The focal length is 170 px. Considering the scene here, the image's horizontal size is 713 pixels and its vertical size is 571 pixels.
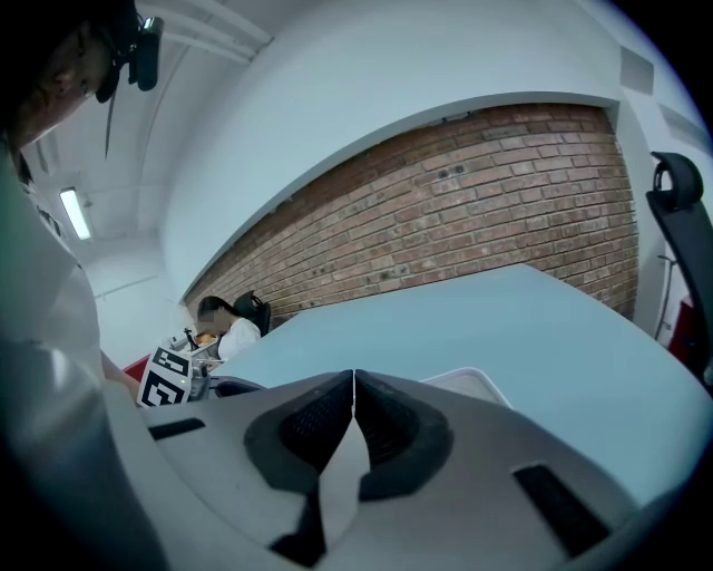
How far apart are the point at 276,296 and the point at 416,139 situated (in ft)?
4.103

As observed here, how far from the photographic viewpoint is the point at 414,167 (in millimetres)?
610

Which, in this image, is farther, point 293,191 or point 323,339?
point 293,191

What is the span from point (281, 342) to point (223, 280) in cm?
138.4

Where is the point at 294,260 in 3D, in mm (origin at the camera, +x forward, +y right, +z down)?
(1006, -381, -160)

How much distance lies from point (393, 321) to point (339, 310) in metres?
0.370

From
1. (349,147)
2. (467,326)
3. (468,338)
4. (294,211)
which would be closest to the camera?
(468,338)

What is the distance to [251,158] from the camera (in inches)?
29.76

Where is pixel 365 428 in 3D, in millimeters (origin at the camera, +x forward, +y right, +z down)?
(86, 6, 89)

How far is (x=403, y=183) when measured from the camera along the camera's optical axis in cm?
64.9

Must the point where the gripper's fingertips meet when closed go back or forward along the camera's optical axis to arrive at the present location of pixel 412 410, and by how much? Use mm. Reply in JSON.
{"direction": "back", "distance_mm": 47}

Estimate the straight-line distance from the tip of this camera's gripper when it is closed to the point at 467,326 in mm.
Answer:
353

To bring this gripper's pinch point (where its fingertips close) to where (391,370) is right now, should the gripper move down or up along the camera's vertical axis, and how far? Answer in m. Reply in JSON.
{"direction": "down", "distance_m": 0.111}

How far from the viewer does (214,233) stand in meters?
1.091

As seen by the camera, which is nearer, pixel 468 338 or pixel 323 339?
pixel 468 338

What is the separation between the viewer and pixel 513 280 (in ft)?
1.419

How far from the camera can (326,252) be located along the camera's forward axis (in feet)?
2.950

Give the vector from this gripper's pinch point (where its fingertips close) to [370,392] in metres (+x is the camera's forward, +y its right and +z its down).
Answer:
(-0.022, 0.015, 0.006)

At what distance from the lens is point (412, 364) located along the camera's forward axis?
298 mm

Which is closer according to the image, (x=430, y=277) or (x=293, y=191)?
(x=430, y=277)

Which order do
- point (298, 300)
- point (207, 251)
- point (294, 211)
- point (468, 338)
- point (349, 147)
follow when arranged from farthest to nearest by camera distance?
point (207, 251) → point (298, 300) → point (294, 211) → point (349, 147) → point (468, 338)

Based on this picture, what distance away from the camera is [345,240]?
83.5cm

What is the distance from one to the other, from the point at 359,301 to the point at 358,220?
1.313 ft

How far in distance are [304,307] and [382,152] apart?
0.982 metres

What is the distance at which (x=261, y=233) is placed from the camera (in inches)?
41.74

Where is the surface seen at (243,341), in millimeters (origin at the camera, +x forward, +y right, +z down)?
(823, -636, 315)

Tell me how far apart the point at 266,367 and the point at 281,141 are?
1.020m
